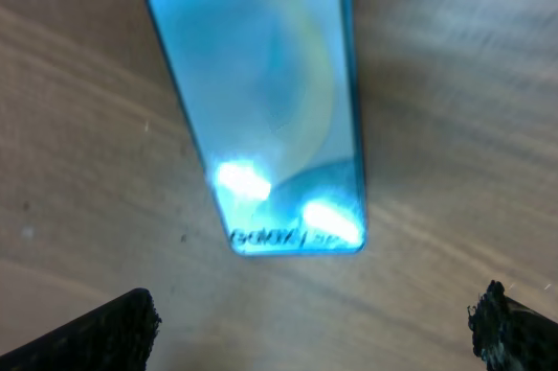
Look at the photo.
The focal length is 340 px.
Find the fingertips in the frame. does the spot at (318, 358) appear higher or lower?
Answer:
lower
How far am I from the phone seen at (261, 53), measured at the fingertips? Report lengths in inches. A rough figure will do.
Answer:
4 in
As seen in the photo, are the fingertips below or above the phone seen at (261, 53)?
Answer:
below
